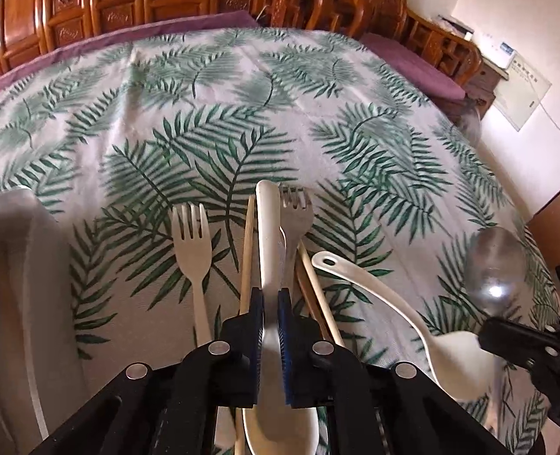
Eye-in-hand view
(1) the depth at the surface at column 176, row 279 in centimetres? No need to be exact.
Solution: 16
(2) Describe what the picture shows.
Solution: A dark gripper is positioned over assorted utensils, including forks, spoons and thin sticks, on a table covered with a leaf-patterned cloth, with carved wooden seating behind it.
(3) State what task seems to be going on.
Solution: The gripper seems to be picking up or sorting utensils on the table.
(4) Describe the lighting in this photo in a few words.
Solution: Soft, fairly even indoor light
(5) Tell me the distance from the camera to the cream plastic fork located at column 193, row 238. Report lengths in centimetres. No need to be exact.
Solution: 17
